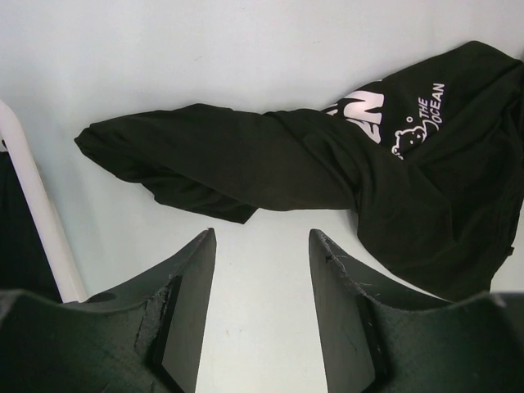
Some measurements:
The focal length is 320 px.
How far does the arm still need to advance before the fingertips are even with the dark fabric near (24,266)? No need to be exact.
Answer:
0.04 meters.
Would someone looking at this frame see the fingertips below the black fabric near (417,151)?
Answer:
Yes.
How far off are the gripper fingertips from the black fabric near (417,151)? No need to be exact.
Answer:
0.28 meters.
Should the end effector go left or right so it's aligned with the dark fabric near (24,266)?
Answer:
Left.
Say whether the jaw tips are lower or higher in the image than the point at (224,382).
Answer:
Higher.
